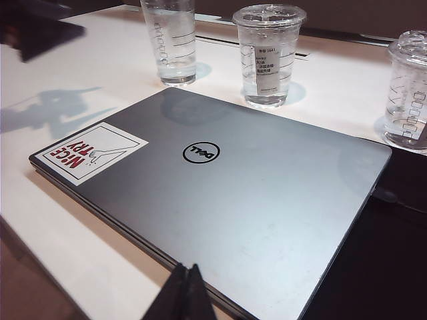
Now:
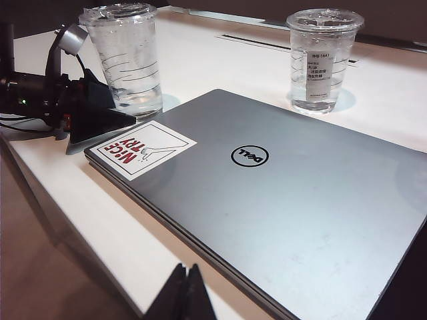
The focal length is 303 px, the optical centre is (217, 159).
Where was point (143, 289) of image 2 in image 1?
[91, 296]
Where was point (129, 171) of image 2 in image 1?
[76, 175]
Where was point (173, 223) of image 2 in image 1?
[121, 226]
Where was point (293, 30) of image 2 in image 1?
[239, 26]
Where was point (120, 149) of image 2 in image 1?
[67, 153]
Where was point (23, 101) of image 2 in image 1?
moved
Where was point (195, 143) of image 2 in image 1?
[146, 142]
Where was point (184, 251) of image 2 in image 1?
[133, 251]
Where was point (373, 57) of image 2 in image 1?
[323, 51]
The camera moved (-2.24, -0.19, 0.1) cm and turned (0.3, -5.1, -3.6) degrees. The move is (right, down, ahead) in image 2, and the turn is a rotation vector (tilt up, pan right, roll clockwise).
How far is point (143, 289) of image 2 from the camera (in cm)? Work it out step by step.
Same point in image 1: (91, 296)
Lens distortion: small
With the camera's turn undone = (91, 296) rotated by (-0.3, 5.1, 3.6) degrees = (113, 286)
Disparity in x = 113 - 143 = -30 px
Pixels from centre = 113 - 217 = -104 px
Depth = (focal length * move right - pixels from centre * move ahead) / disparity = (303 * (-2.24) - (-104) * 0.1) / (-30) = (-678.72 - (-10.4)) / (-30) = -668.32 / (-30) = 22.3 cm
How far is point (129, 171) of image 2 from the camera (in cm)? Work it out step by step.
Same point in image 1: (76, 175)
Lens distortion: small
With the camera's turn undone = (76, 175) rotated by (-0.3, 5.1, 3.6) degrees = (107, 168)
Disparity in x = 107 - 129 = -22 px
Pixels from centre = 107 - 217 = -110 px
Depth = (focal length * move right - pixels from centre * move ahead) / disparity = (303 * (-2.24) - (-110) * 0.1) / (-22) = (-678.72 - (-11)) / (-22) = -667.72 / (-22) = 30.4 cm
